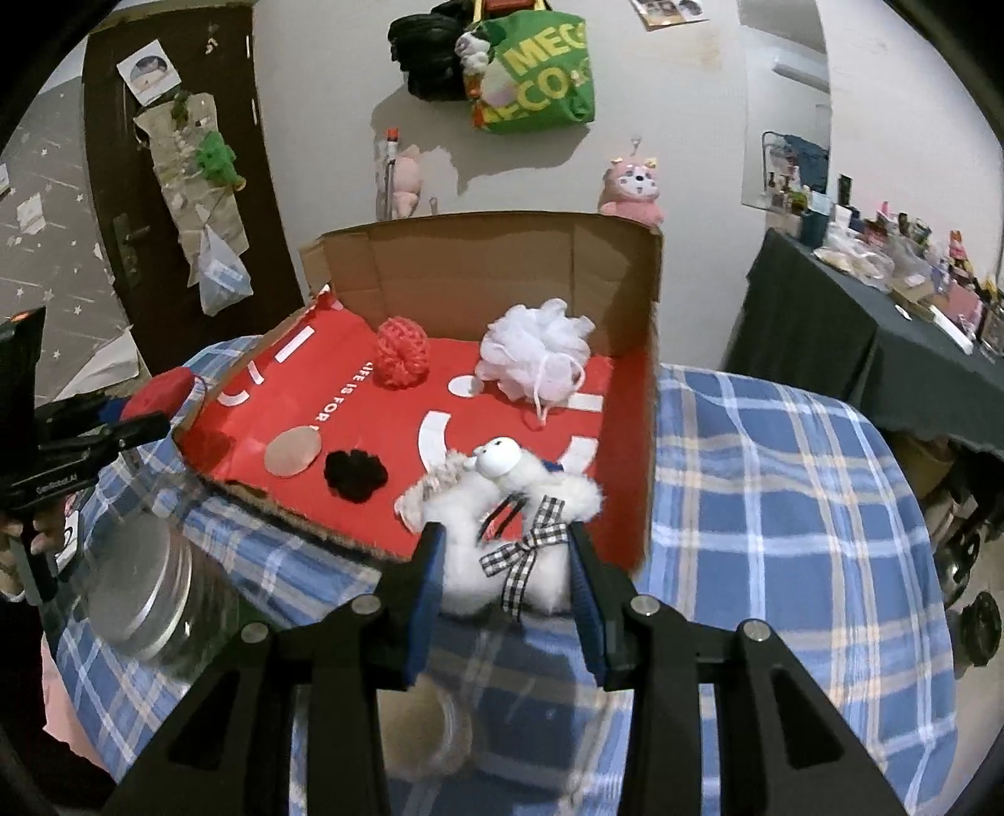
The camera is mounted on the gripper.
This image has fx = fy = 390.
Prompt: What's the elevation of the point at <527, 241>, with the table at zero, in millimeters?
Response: 108 millimeters

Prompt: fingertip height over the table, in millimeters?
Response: 86 millimeters

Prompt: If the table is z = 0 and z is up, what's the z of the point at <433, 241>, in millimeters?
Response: 109 millimeters

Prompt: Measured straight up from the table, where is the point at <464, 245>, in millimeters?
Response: 104 millimeters

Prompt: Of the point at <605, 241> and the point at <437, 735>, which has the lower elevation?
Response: the point at <437, 735>

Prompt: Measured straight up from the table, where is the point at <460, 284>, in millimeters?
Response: 62 millimeters

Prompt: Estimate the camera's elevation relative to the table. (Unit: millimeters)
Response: 202 millimeters

